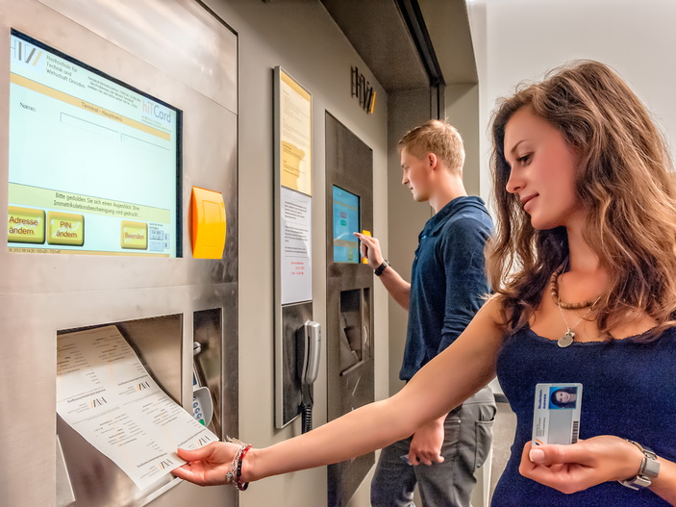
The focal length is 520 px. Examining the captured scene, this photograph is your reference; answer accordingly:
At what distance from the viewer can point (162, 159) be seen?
1.00 metres

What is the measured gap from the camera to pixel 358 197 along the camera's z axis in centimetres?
232

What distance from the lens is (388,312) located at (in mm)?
2927

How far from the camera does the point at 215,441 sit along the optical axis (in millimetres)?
991

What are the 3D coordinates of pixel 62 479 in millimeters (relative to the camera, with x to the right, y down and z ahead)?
(-423, 348, 809)

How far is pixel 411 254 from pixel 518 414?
197 centimetres

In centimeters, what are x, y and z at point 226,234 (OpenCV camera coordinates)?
(-26, -4, 120)

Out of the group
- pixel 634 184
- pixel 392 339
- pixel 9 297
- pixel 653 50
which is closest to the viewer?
pixel 9 297

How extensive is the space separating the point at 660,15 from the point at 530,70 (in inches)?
38.6

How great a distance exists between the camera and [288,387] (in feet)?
5.10

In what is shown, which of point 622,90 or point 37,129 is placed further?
point 622,90

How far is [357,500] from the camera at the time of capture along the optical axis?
7.44ft

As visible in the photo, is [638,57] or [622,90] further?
[638,57]

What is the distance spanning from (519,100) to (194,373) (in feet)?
2.94

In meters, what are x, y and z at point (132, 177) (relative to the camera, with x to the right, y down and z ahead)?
(-0.37, -0.14, 0.94)

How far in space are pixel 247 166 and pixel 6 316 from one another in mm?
743

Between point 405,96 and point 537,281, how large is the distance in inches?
82.7

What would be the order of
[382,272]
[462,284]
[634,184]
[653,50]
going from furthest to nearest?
[653,50] > [382,272] > [462,284] > [634,184]

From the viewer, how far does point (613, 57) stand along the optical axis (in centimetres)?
390

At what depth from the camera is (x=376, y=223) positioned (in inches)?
107

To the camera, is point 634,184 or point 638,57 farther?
point 638,57

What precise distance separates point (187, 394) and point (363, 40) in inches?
68.2

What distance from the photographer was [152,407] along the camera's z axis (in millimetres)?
942
